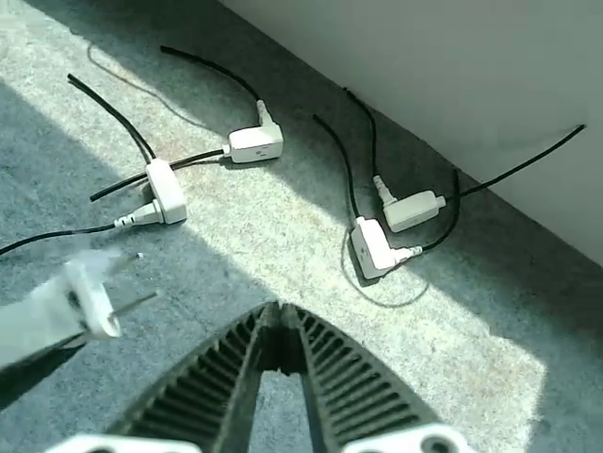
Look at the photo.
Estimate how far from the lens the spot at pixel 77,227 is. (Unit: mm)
Roughly 359 mm
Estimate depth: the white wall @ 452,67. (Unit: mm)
Roughly 401 mm
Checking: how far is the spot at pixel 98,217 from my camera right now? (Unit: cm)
Roughly 36.6 cm
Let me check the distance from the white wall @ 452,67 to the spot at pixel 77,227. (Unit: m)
Roughly 0.365 m
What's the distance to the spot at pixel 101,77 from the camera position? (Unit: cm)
Roughly 42.2 cm
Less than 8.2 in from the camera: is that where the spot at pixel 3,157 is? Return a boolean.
False
